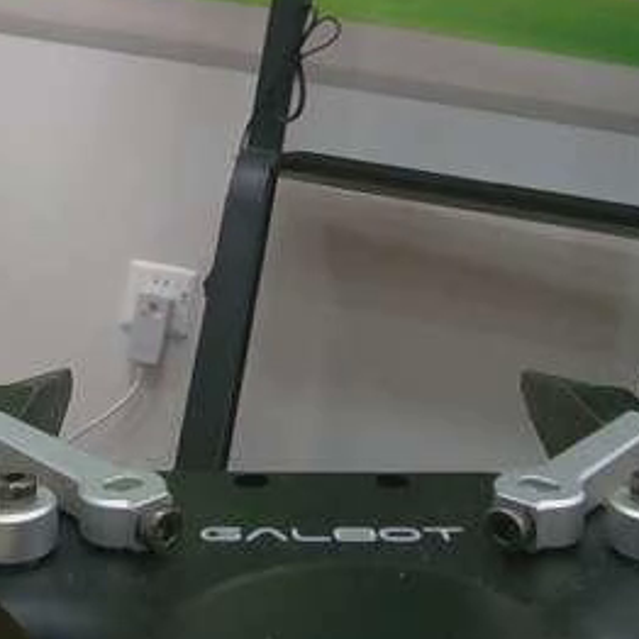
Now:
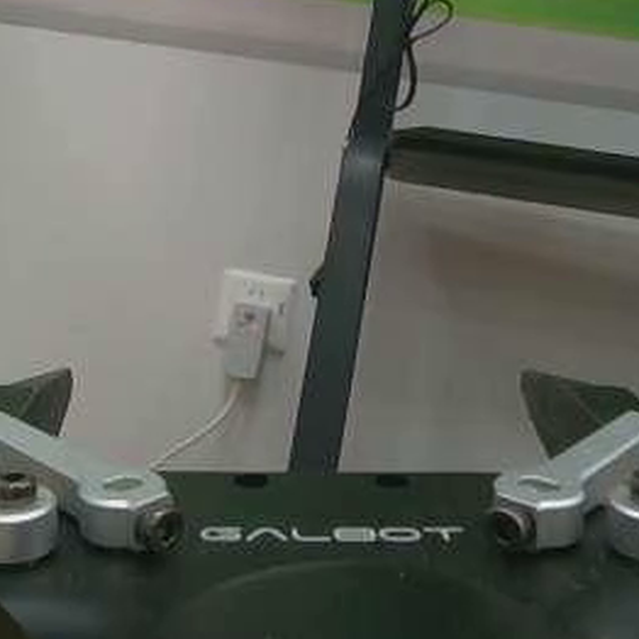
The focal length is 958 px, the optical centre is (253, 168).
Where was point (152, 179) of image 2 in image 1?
[63, 173]
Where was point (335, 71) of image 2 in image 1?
[233, 72]
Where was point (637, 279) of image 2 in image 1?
[512, 270]
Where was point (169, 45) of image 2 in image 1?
[79, 44]
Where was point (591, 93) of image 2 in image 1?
[476, 97]
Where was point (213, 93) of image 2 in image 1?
[121, 92]
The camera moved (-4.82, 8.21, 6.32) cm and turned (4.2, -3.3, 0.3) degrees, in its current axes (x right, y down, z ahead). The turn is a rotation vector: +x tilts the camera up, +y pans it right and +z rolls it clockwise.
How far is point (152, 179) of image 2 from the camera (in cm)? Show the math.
Match in image 1: (63, 173)
Lens distortion: small
Corrected for the turn = (63, 173) rotated by (-4.2, 3.3, -0.3) degrees = (120, 244)
Disparity in y = 244 - 179 = 65 px
Pixels from centre = 244 - 168 = 76 px
Depth = (focal length × move down - pixels from centre × move ahead) / disparity = (958 × 8.21 - 76 × 6.32) / 65 = (7865.18 - 480.32) / 65 = 7384.86 / 65 = 113.6 cm
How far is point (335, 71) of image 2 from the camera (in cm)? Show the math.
Match in image 1: (233, 72)
Lens distortion: small
Corrected for the turn = (233, 72) rotated by (-4.2, 3.3, -0.3) degrees = (288, 142)
Disparity in y = 142 - 71 = 71 px
Pixels from centre = 142 - 168 = -26 px
Depth = (focal length × move down - pixels from centre × move ahead) / disparity = (958 × 8.21 - (-26) × 6.32) / 71 = (7865.18 - (-164.32)) / 71 = 8029.5 / 71 = 113.1 cm
